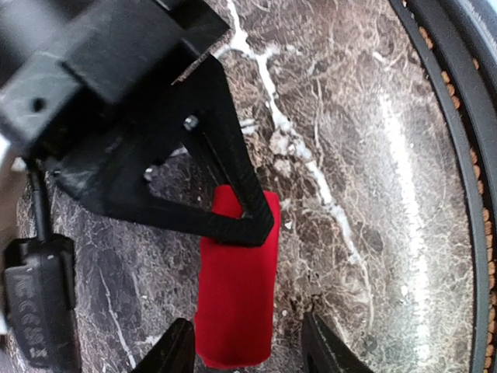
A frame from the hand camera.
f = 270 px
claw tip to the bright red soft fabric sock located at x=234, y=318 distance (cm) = 1.7
